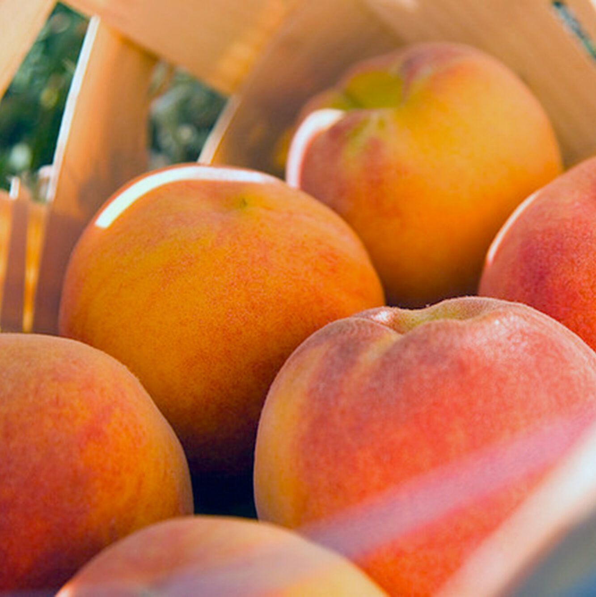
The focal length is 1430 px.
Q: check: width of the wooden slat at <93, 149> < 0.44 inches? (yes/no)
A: No
